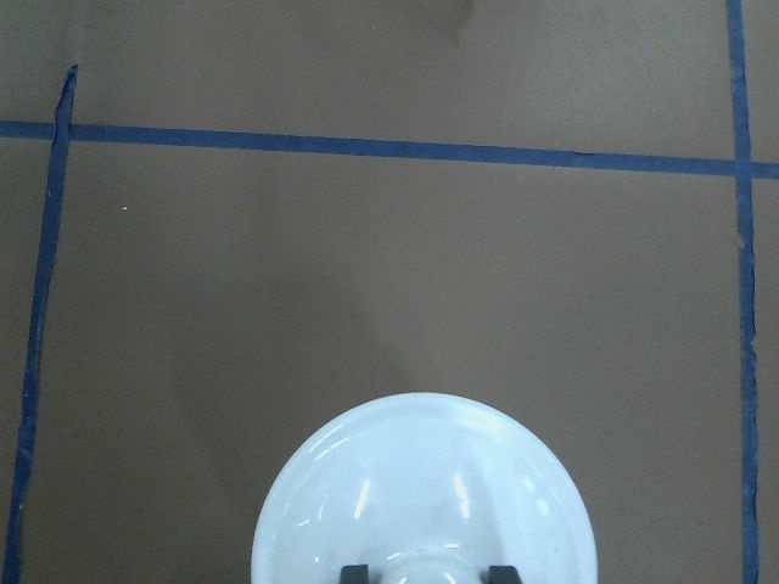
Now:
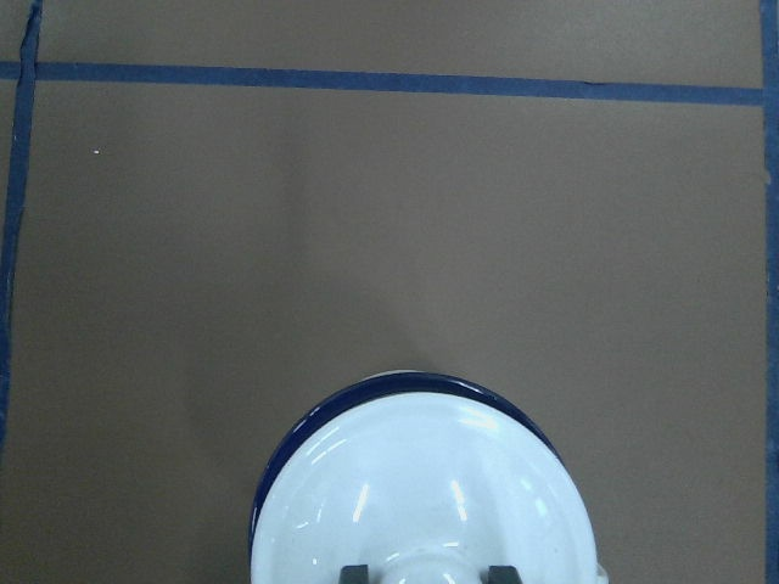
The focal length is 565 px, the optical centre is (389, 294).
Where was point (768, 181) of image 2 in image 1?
[741, 245]
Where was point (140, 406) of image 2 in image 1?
[158, 447]
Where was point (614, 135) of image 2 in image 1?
[601, 201]
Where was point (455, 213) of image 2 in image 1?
[456, 270]
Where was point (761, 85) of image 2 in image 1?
[734, 158]
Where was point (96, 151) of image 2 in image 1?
[124, 204]
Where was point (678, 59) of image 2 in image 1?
[659, 132]
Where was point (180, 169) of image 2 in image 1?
[202, 225]
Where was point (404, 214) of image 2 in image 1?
[409, 270]
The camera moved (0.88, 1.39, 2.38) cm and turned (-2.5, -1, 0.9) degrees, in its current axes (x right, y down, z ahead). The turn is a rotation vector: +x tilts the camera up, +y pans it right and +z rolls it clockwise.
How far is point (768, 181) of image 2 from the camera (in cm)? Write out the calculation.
Same point in image 1: (741, 245)
Lens distortion: small
With the camera's turn undone = (741, 245) rotated by (2.5, 1, -0.9) degrees = (756, 214)
Parallax in y = 214 - 181 = 33 px
Pixels from centre = 214 - 294 = -80 px
Depth = (focal length * move down - pixels from centre * move ahead) / parallax = (565 * 1.39 - (-80) * 2.38) / 33 = (785.35 - (-190.4)) / 33 = 975.75 / 33 = 29.6 cm
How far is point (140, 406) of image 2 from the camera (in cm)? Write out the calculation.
Same point in image 1: (158, 447)
Lens distortion: small
With the camera's turn undone = (158, 447) rotated by (2.5, 1, -0.9) degrees = (174, 423)
Parallax in x = 174 - 140 = 34 px
Pixels from centre = 174 - 389 = -215 px
Depth = (focal length * move right - pixels from centre * move ahead) / parallax = (565 * 0.88 - (-215) * 2.38) / 34 = (497.2 - (-511.7)) / 34 = 1008.9 / 34 = 29.7 cm
